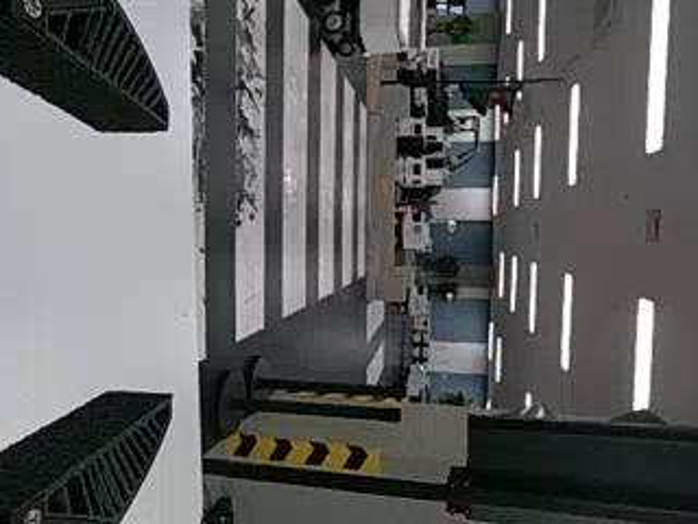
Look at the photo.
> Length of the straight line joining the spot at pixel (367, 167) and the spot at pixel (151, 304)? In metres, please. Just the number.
6.04
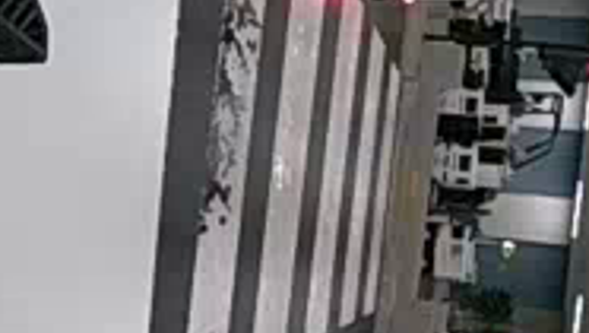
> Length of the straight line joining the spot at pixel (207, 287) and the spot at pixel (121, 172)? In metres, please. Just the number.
2.12
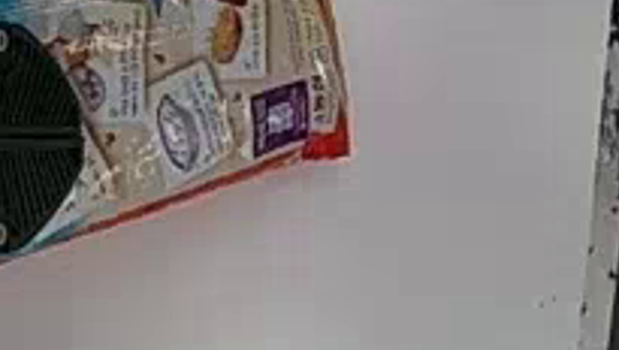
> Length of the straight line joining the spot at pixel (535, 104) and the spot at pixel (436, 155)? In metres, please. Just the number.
0.10
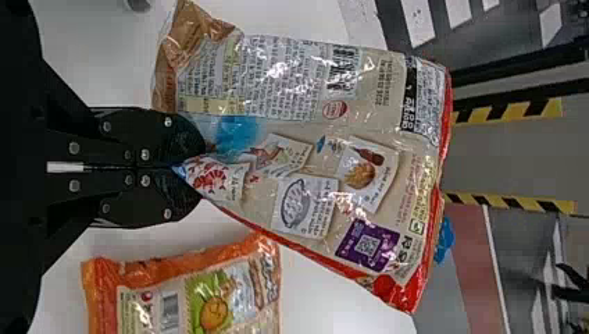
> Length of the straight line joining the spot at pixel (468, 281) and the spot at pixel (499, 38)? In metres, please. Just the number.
2.70
